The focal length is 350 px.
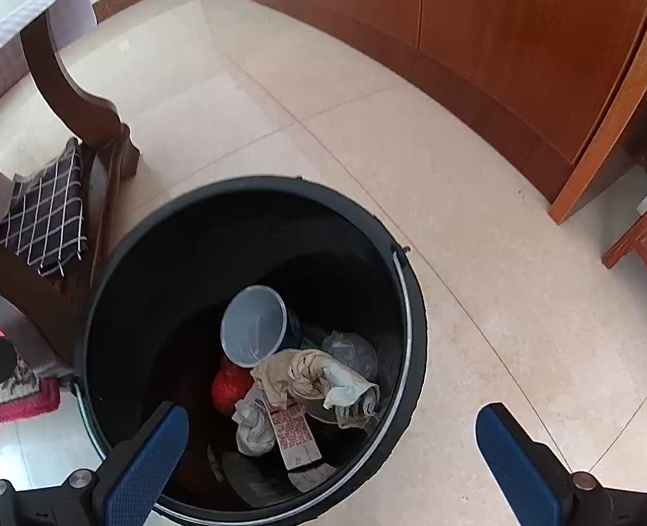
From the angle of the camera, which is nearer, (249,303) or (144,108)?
(249,303)

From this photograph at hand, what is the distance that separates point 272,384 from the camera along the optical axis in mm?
295

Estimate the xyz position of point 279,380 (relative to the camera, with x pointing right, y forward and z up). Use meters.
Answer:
(-0.040, 0.291, -0.103)

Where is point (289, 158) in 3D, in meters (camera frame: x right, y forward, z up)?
(-0.062, 0.607, 0.190)

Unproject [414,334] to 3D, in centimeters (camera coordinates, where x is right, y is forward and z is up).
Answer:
(5.1, 18.6, -3.9)

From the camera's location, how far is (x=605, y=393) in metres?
0.353

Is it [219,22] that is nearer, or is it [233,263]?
[233,263]

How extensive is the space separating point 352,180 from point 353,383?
0.413 metres

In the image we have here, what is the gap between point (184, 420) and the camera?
0.100 m

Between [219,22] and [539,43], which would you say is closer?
[539,43]

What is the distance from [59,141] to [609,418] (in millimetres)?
1494

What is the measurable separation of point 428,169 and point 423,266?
0.640ft

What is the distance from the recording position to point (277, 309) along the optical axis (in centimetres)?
35.2

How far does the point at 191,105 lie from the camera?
0.749 m

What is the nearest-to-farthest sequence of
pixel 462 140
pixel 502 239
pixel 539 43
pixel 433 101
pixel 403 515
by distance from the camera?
pixel 403 515
pixel 539 43
pixel 502 239
pixel 462 140
pixel 433 101

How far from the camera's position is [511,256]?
1.550 ft

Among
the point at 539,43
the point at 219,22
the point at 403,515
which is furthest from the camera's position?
the point at 219,22

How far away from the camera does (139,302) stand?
26.7cm

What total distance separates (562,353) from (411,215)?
1.016ft

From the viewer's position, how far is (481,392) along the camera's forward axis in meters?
0.384

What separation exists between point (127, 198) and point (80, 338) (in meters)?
0.498

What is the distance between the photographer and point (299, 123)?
656 mm

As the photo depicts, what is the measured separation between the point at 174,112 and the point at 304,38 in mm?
441
